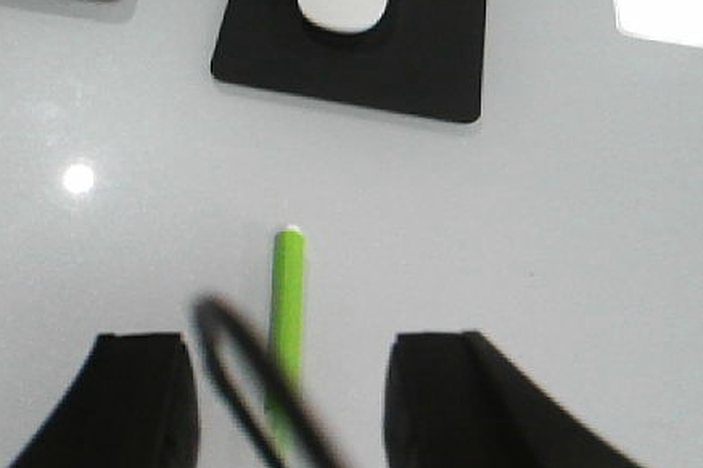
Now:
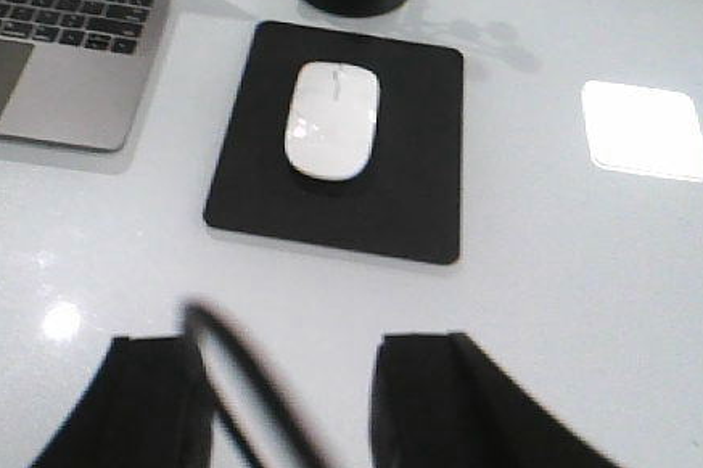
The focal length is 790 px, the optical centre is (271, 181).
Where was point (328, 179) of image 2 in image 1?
[343, 31]
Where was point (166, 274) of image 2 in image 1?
[173, 128]
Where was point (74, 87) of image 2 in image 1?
out of view
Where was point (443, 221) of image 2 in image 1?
[461, 76]
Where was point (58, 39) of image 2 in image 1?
out of view
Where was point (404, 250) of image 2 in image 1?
[420, 106]
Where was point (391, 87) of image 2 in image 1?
out of view
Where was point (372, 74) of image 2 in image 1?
out of view
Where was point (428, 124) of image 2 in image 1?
out of view
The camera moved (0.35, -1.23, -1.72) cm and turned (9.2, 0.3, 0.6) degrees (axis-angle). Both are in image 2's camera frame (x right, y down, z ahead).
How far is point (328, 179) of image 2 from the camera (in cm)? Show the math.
In image 1: (343, 31)
Lens distortion: small
Corrected for the turn = (343, 31) rotated by (-9.2, -0.3, -0.6) degrees = (337, 159)
Parallax in y = 159 − 179 = -20 px
Pixels from centre = 159 − 181 = -22 px
Depth = (focal length × move down − pixels from centre × move ahead) ÷ parallax = (790 × (-1.23) − (-22) × (-1.72)) ÷ (-20) = (-971.7 − 37.84) ÷ (-20) = -1009.54 ÷ (-20) = 50.5 cm
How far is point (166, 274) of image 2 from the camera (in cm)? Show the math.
In image 1: (173, 128)
Lens distortion: small
Corrected for the turn = (173, 128) rotated by (-9.2, -0.3, -0.6) degrees = (169, 256)
Parallax in y = 256 − 274 = -18 px
Pixels from centre = 256 − 181 = 75 px
Depth = (focal length × move down − pixels from centre × move ahead) ÷ parallax = (790 × (-1.23) − 75 × (-1.72)) ÷ (-18) = (-971.7 − (-129)) ÷ (-18) = -842.7 ÷ (-18) = 46.8 cm
